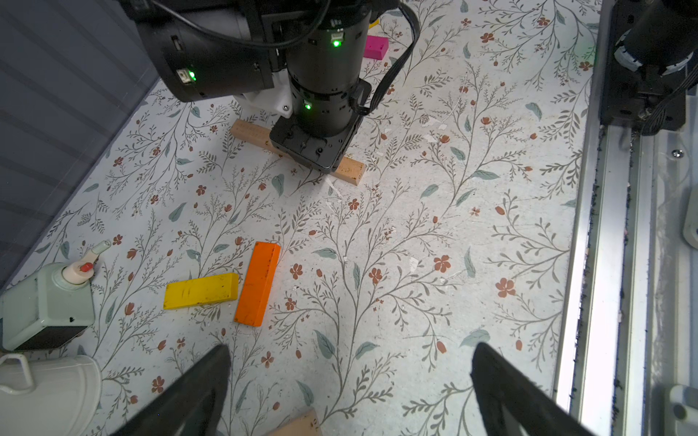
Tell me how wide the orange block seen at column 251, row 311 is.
32 mm
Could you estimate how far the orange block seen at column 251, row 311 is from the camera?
274 mm
